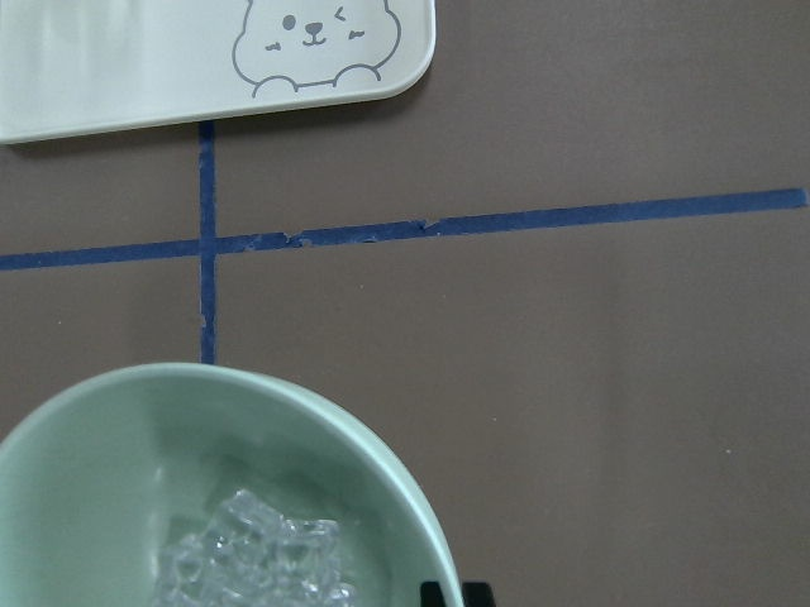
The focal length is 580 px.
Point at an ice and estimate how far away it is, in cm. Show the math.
Location: (255, 557)
Edges: (166, 548), (336, 548)
Size in the image = 336 - 166 = 170 px
Actual size ≈ 5.6 cm
Distance = focal length × actual size / size in the image = 580 × 5.6 / 170 = 19.1 cm
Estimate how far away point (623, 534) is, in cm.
29.6
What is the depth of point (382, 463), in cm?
19.9
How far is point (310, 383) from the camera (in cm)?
33.2
